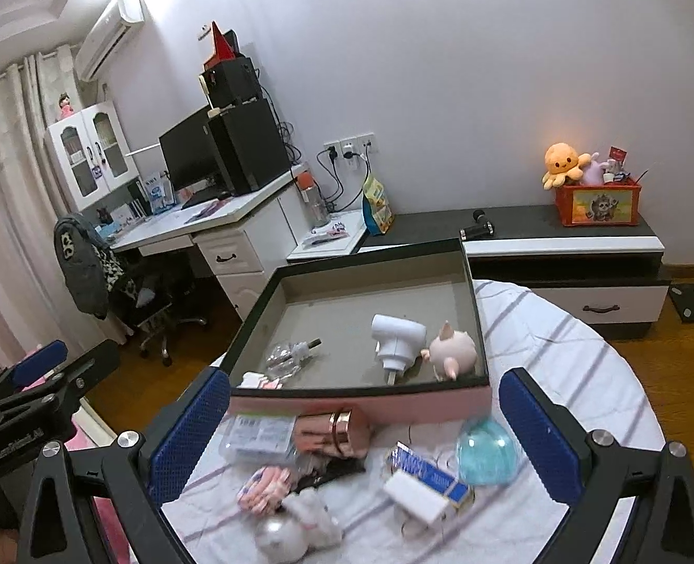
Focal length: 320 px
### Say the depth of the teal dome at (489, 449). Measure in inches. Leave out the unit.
8.9

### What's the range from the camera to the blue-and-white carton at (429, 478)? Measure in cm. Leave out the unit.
21.3

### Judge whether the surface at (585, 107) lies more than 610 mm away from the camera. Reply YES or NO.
YES

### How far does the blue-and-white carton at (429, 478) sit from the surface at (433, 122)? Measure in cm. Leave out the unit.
125.7

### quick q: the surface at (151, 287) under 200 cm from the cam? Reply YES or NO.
YES

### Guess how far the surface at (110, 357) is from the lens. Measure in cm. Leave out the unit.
14.0

